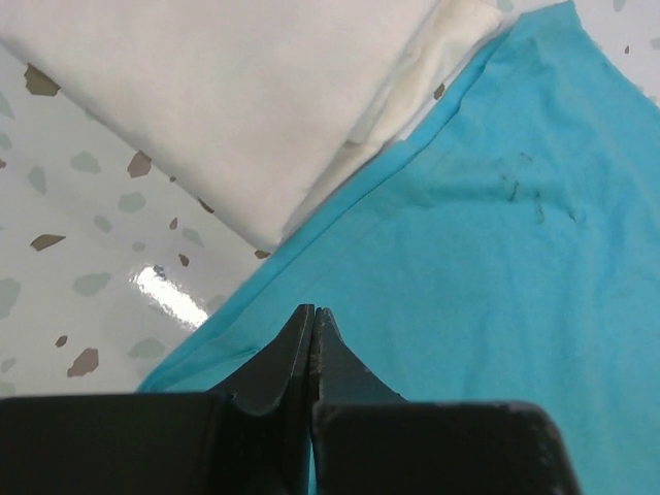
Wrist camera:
point [532, 334] depth value (centimetres) = 24.8
point [488, 146] depth (from camera) (centimetres) = 24.8
distance camera to point [419, 81] (centimetres) = 23.2
spatial distance point [419, 81] to point [17, 349] (centimetres) = 27.3
point [624, 302] / point [132, 298] distance (centimetres) = 30.1
depth reading for point [17, 349] (centimetres) = 22.2
